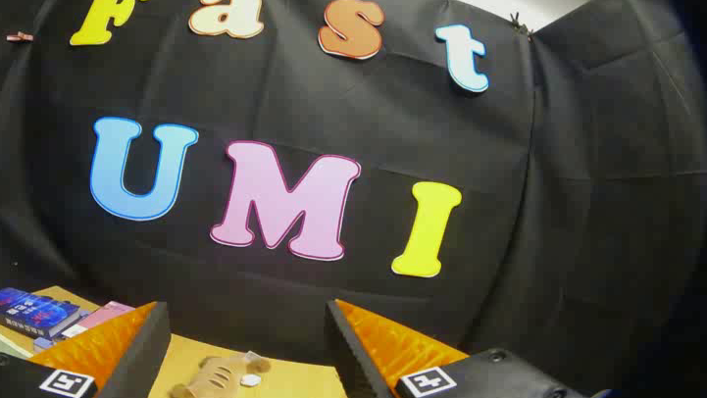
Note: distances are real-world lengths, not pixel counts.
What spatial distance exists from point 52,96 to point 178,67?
1.579 feet

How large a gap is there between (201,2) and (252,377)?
1.196 m

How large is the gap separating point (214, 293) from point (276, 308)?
170mm

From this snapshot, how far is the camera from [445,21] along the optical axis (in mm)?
903

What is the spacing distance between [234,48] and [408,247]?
0.795 m

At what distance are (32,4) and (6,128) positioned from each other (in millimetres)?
660

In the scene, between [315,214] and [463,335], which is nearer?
[315,214]

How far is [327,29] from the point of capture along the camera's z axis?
0.814 metres

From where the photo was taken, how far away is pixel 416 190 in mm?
874

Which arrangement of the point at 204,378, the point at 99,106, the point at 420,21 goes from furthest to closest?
the point at 420,21 > the point at 99,106 > the point at 204,378

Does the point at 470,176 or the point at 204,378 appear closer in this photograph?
the point at 204,378

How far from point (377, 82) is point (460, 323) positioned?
0.869 metres

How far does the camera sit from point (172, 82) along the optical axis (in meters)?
0.727

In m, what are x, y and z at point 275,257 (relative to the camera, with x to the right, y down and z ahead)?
(-0.193, 0.173, 0.792)

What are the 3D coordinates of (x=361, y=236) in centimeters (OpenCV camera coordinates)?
(2.4, 11.2, 84.1)

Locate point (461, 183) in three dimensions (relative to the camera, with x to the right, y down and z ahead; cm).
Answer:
(32.0, -4.4, 90.6)

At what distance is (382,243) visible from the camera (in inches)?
33.68

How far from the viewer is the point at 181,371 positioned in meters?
0.538

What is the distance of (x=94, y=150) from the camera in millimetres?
683

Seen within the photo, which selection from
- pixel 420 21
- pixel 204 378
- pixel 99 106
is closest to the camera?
pixel 204 378

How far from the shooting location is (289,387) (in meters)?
0.597

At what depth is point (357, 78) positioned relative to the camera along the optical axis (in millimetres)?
833

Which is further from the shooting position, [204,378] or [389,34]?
[389,34]
